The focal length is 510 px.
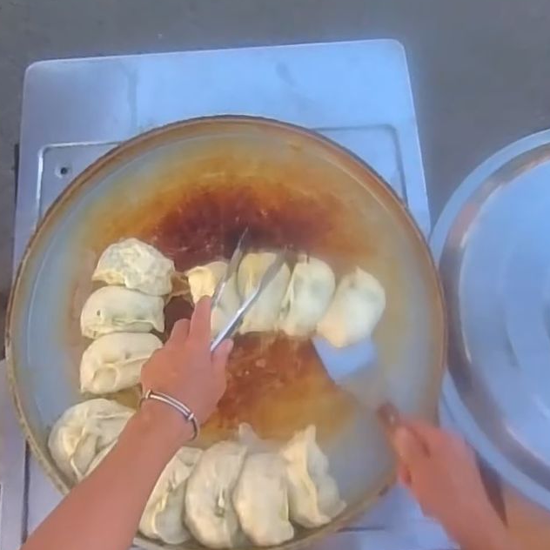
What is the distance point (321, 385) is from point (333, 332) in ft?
0.23

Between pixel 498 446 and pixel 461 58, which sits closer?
pixel 498 446

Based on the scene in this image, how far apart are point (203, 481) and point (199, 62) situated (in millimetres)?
615

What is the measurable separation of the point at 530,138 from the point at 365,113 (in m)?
0.26

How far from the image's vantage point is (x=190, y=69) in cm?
80.2

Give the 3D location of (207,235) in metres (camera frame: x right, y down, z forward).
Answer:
(-0.097, -0.058, 0.728)

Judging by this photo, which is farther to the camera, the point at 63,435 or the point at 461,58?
the point at 461,58

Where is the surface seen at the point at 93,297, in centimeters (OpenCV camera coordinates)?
(-23.8, 2.8, 66.8)

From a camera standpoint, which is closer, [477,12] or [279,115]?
[279,115]

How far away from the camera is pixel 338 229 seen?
0.73 metres

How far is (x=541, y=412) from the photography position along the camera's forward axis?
0.70 meters

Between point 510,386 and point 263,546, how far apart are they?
377mm

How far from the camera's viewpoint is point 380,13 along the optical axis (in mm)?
1649

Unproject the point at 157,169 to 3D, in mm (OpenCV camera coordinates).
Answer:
(-172, -155, 731)

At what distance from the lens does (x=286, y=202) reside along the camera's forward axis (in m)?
0.74

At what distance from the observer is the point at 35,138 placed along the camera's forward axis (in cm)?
77.5

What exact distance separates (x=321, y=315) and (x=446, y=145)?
1236mm

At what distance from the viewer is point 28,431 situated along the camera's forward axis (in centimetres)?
62.3

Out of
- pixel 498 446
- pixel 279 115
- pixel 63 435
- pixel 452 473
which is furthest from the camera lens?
pixel 279 115

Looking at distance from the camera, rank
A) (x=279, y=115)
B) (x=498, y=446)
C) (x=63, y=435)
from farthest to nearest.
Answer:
(x=279, y=115) > (x=498, y=446) > (x=63, y=435)

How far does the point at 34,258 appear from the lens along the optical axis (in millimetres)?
676

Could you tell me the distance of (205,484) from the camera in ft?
2.06

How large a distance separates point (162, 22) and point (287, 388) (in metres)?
1.41
